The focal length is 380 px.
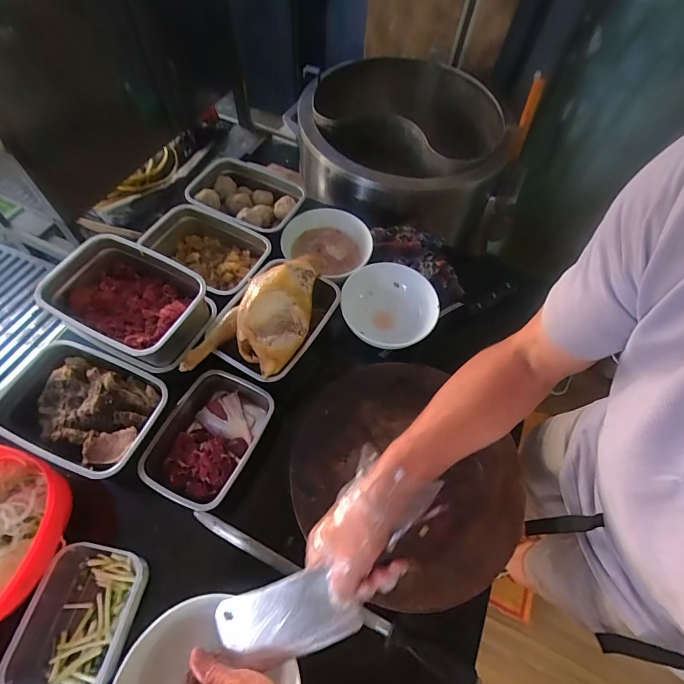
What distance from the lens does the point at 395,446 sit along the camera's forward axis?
403 mm

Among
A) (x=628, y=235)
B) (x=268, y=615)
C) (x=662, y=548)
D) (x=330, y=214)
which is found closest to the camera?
(x=628, y=235)

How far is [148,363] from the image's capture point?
54.4 cm

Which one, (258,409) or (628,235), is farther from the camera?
(258,409)

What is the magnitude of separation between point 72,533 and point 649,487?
626 mm

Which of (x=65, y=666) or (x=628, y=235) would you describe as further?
(x=65, y=666)

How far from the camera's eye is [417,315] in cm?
67.5

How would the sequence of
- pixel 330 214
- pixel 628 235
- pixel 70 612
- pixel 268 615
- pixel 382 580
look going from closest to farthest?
pixel 628 235, pixel 382 580, pixel 268 615, pixel 70 612, pixel 330 214

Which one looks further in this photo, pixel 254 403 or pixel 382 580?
pixel 254 403

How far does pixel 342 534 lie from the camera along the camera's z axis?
0.362 m

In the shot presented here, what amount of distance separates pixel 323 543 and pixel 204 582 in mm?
267

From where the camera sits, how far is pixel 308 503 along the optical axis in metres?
0.523

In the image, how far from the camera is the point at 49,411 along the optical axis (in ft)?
1.760

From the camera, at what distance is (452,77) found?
98.2 cm

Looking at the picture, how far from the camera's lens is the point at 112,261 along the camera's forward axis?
1.983 ft

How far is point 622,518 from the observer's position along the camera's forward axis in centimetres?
33.3

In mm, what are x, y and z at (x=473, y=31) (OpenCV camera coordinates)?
(419, -987, 1212)

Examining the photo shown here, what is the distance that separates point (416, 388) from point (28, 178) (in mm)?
1371

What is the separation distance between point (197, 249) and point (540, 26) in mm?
1084

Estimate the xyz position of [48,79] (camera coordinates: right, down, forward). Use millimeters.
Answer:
(-920, -823, 1196)

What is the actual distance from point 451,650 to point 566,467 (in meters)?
0.283

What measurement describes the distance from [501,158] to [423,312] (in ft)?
1.467

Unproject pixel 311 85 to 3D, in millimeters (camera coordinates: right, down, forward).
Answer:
(-80, -672, 998)
